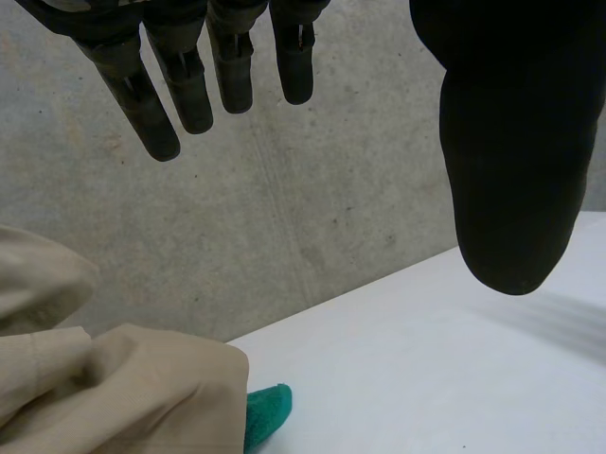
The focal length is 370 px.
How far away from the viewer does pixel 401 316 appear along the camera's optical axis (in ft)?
1.98

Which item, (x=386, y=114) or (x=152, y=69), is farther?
(x=386, y=114)

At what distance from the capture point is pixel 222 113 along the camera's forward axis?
2.233 ft

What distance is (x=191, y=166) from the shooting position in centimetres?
67.4

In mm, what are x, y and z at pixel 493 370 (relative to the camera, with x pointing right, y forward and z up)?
(212, 411, -156)

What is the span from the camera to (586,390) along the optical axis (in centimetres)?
34.9

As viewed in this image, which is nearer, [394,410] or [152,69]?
[394,410]

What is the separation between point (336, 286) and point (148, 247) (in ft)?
1.24

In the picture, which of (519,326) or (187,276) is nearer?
(519,326)

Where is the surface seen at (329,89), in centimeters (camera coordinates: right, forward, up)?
(5.2, 74.2, 28.2)

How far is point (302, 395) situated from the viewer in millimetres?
468

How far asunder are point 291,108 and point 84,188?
1.298 feet

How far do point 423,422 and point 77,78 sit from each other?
2.308 feet

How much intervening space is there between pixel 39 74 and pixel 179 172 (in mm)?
260

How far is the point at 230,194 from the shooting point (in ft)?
2.30

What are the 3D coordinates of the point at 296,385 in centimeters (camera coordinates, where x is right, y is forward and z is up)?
(-1.0, 49.6, -20.8)

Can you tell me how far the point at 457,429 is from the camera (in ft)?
1.14

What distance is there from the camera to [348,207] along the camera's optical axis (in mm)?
776

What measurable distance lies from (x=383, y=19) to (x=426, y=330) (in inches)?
24.68

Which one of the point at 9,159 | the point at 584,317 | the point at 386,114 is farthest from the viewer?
the point at 386,114

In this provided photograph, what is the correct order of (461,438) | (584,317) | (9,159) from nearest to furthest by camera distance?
(461,438)
(584,317)
(9,159)

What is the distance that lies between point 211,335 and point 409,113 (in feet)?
2.02

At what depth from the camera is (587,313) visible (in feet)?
1.51
